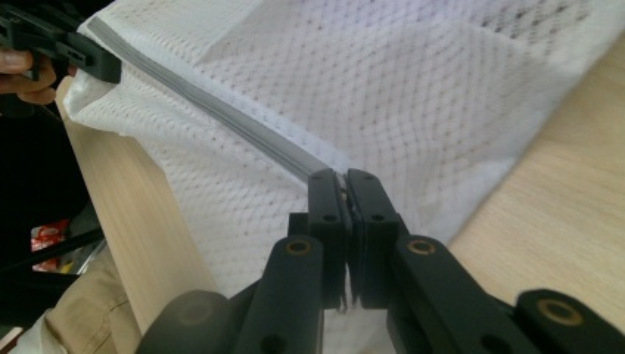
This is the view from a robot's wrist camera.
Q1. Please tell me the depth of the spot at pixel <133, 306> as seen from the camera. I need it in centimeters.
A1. It's roughly 22.8 centimeters from the lens.

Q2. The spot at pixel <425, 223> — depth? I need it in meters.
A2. It's about 0.125 meters away.

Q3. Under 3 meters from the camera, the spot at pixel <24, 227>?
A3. Yes

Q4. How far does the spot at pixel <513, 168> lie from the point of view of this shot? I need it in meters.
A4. Looks like 0.128 meters.

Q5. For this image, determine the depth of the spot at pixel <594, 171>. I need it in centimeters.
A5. Looks like 12.0 centimeters.

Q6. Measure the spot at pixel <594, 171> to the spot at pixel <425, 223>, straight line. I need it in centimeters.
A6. Around 6.6 centimeters, point to point.

